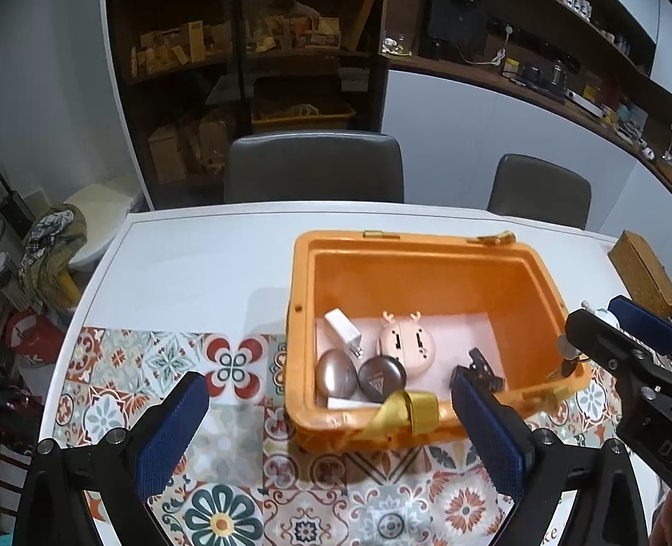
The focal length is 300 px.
Work out how much farther the spot at pixel (374, 141) lies from the camera than the spot at pixel (370, 371) does.
A. 138 mm
B. 267 mm
-> B. 267 mm
Given the spot at pixel (331, 35) and the spot at pixel (393, 286), return the one farther from the camera.
A. the spot at pixel (393, 286)
B. the spot at pixel (331, 35)
-> B. the spot at pixel (331, 35)
The spot at pixel (390, 456) and the spot at pixel (490, 92): which one is nearer to the camera?
A. the spot at pixel (390, 456)
B. the spot at pixel (490, 92)
-> A. the spot at pixel (390, 456)
What's the spatial distance between the spot at pixel (370, 371) and the spot at pixel (393, 286)?
A. 19 mm
B. 59 mm
C. 103 mm
D. 34 mm
-> C. 103 mm
